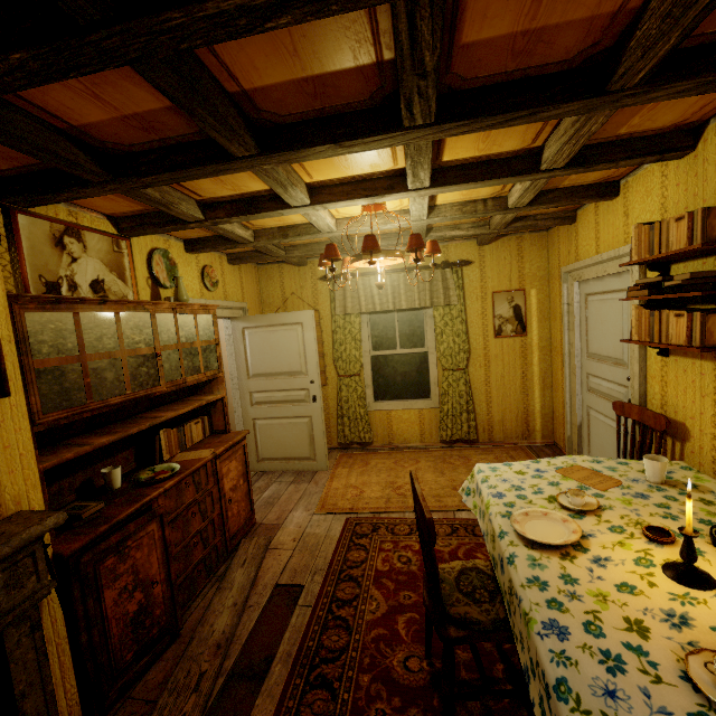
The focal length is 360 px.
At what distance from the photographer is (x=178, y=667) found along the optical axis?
206 cm

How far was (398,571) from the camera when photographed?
2.74 meters

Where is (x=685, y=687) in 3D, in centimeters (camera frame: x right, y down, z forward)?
(89, 89, 97)

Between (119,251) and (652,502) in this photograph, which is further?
(119,251)

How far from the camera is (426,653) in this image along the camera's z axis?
2023 millimetres

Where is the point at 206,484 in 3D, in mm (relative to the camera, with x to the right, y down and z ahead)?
(-1219, 1021, 2879)

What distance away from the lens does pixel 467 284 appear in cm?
495

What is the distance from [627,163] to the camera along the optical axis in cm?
233

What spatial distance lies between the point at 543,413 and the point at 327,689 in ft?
13.9

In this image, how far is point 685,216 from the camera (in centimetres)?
200

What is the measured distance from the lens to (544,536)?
5.37 ft

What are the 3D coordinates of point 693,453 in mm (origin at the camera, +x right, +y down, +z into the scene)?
(2230, 637, 2383)

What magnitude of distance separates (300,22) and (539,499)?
2301 millimetres

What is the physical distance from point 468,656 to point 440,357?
11.4 ft

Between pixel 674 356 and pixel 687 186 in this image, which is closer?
pixel 687 186

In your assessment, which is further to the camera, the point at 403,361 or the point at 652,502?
the point at 403,361

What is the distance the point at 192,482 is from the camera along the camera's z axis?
107 inches

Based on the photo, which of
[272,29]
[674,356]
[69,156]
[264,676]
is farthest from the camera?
[674,356]

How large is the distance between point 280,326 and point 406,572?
121 inches

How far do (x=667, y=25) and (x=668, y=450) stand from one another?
8.57ft

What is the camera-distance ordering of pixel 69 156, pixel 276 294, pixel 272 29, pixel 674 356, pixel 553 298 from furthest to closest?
pixel 276 294 → pixel 553 298 → pixel 674 356 → pixel 69 156 → pixel 272 29

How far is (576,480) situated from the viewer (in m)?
2.14

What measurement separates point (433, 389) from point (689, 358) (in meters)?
3.06
